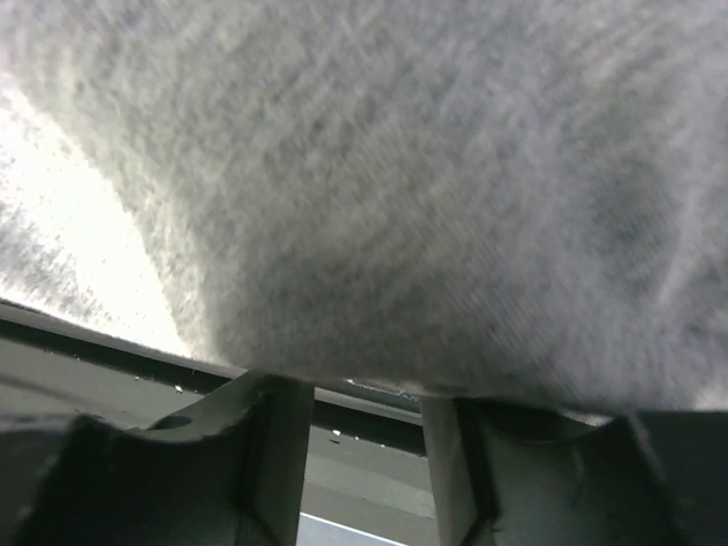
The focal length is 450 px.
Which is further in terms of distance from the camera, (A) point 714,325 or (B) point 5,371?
(B) point 5,371

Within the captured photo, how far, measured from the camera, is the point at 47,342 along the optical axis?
0.25 metres

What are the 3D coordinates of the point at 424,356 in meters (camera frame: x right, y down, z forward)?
(0.009, 0.012, 0.066)

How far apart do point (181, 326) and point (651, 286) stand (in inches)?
3.06

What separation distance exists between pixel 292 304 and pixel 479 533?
0.05 m

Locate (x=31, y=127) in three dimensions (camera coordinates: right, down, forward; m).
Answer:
(-0.043, -0.019, 0.059)

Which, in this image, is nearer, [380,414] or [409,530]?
[380,414]

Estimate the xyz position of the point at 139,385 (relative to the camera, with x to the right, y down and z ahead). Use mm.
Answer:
(-120, 60, 241)

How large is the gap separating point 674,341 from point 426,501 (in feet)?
0.66

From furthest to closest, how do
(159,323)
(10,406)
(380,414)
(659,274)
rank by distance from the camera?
(10,406), (380,414), (159,323), (659,274)

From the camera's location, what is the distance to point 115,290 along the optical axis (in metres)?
0.09

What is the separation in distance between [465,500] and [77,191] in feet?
0.26

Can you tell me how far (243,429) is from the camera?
6.9 cm

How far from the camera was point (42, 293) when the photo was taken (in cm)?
9.4

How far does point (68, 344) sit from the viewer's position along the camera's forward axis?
24.2 cm

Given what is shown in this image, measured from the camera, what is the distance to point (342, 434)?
213 millimetres

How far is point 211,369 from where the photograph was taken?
0.708 ft

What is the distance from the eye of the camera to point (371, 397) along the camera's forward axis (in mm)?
190

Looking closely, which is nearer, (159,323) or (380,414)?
(159,323)

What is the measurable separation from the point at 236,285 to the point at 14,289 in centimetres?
6.1

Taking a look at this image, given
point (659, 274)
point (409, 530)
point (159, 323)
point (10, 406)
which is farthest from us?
point (10, 406)

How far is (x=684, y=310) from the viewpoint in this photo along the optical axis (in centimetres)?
6.3

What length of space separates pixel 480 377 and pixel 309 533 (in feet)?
1.06
